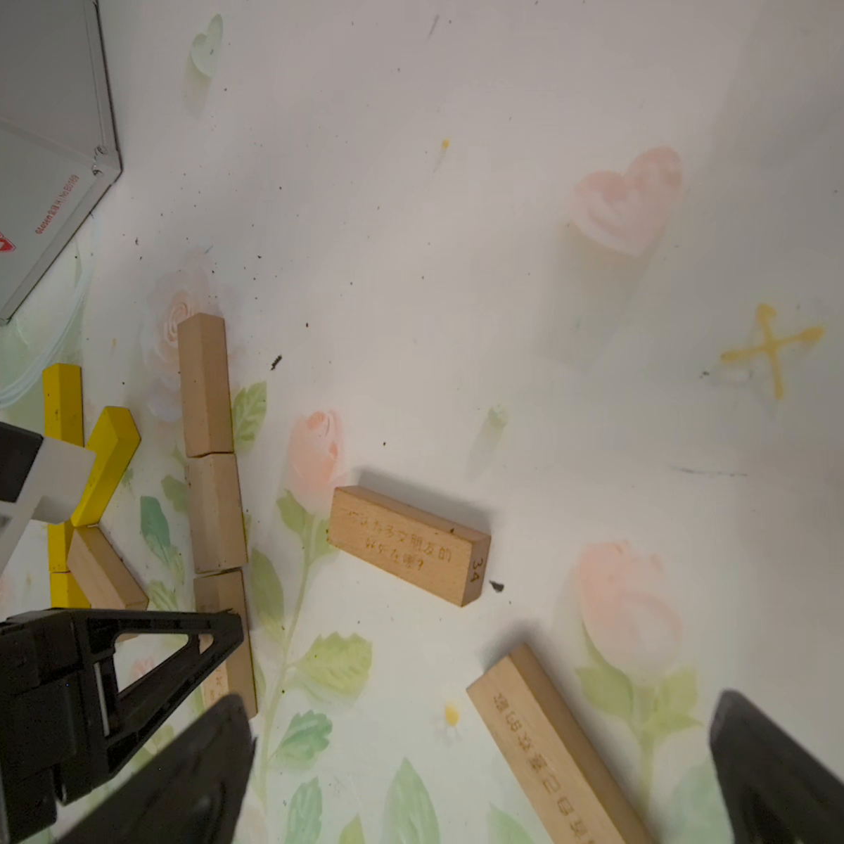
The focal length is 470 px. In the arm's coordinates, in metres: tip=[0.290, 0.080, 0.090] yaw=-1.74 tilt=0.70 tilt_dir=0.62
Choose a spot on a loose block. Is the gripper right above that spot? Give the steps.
Loose block: pixel (553, 752)
Spot straight below the gripper: (604, 596)
Error right in the image ≈ -0.013 m
Error up in the image ≈ -0.048 m
Image right, in the arm's axes = (cos(yaw), sin(yaw)) = (cos(-1.74), sin(-1.74)) = (-0.168, -0.986)
Image up, in the arm's axes = (-sin(yaw), cos(yaw)) = (0.986, -0.168)
Move = error right × image right + error up × image up = -0.013 × (-0.168, -0.986) + (-0.048) × (0.986, -0.168) = (-0.045, 0.021) m
Goal = tip + move = (0.290, 0.080) + (-0.045, 0.021) = (0.245, 0.101) m
Distance to move = √((-0.045)² + 0.021²) = 0.050 m
Lined up (within 0.02 m)? 0.050 ≥ 0.02, so no
